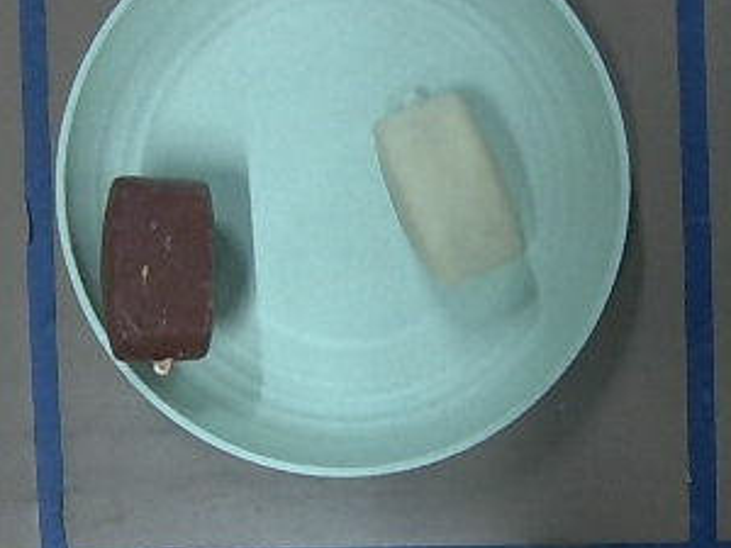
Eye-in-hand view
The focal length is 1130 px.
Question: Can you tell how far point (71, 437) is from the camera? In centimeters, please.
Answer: ~42.8 centimeters

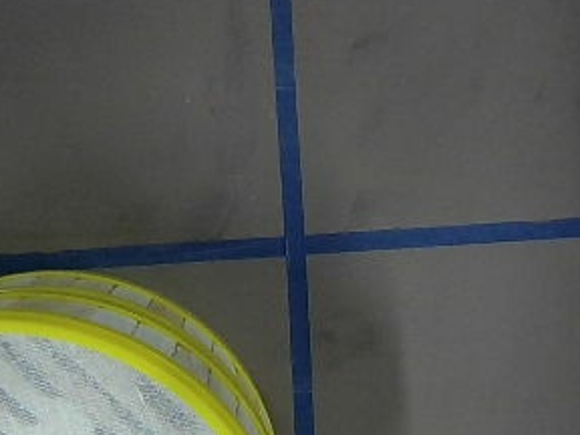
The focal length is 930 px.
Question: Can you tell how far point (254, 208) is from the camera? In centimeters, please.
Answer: ~46.1 centimeters

